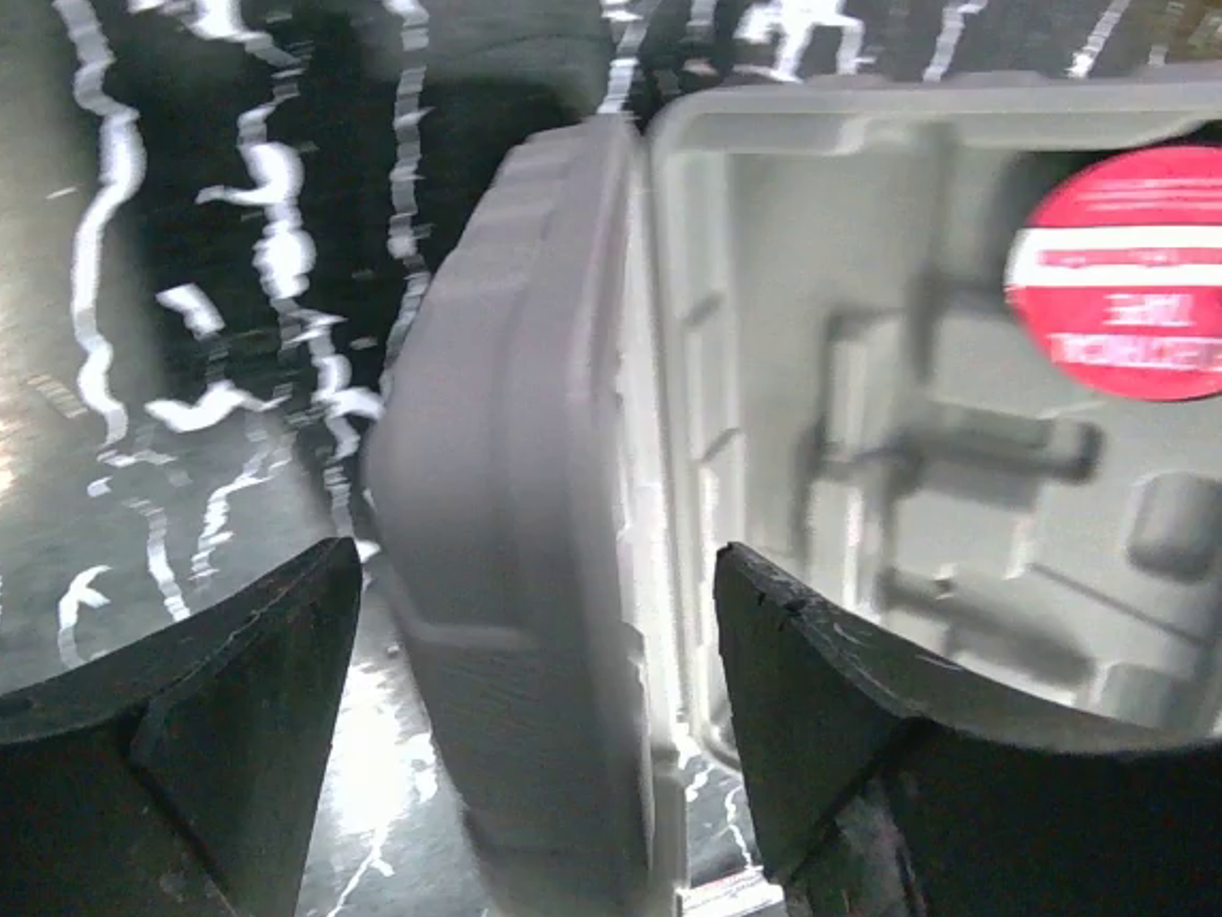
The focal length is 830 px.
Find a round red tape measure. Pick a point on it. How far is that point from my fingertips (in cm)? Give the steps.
Where the fingertips would meet: pixel (531, 559), depth ≈ 14.9 cm
Round red tape measure: pixel (1116, 263), depth ≈ 13.3 cm
Forward = object depth - fingertip depth = 13.3 - 14.9 = -1.6 cm
Right of the fingertips ≈ 9.4 cm
Down from the fingertips ≈ -5.0 cm
Straight-line distance = sqrt(forward^2 + right^2 + down^2) = sqrt((-1.6)^2 + 9.4^2 + (-5.0)^2) = 10.8 cm
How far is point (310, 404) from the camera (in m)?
0.175
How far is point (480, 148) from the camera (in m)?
0.164
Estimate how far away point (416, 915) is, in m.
0.267
